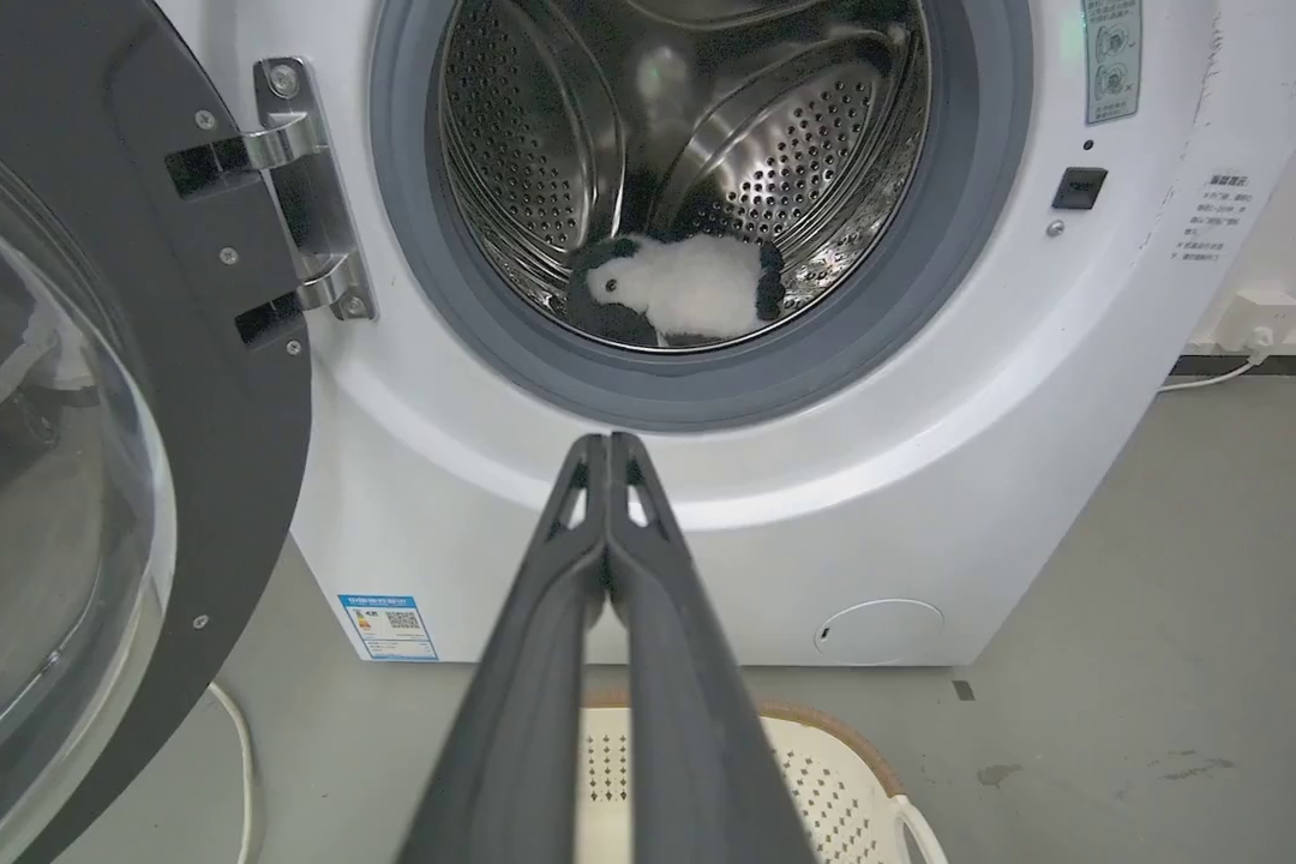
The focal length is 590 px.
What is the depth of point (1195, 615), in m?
0.625
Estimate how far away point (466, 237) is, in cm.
37.2
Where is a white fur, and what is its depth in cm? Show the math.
Pixel: (688, 280)
Opposite edges: (588, 286), (757, 286)
Apparent size = 757 - 588 = 169 px
True size ≈ 16.3 cm
Depth = focal length × true size / apparent size = 590 × 16.3 / 169 = 56.9 cm
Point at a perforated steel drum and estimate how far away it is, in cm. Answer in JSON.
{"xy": [660, 118], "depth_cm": 61.8}
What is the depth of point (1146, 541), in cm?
70.4
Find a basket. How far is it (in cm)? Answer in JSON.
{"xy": [863, 823], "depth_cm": 39.2}
